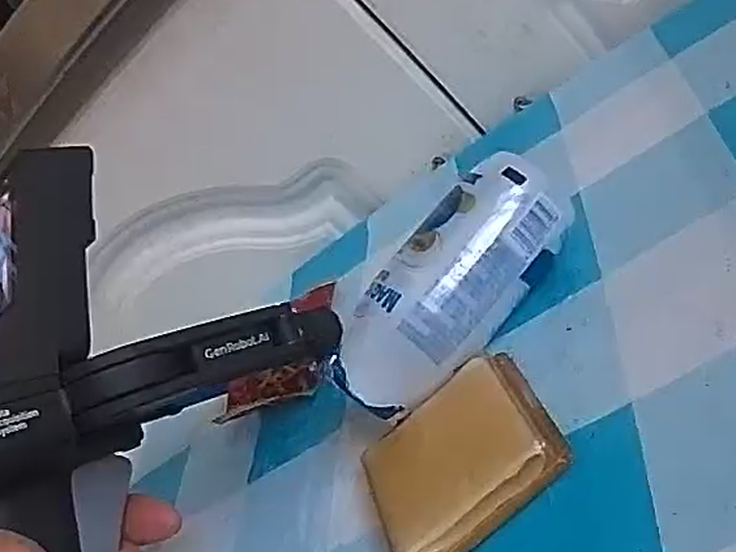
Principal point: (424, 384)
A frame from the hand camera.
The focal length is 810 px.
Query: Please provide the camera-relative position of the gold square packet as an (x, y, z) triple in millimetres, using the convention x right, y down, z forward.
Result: (14, 21, 230)
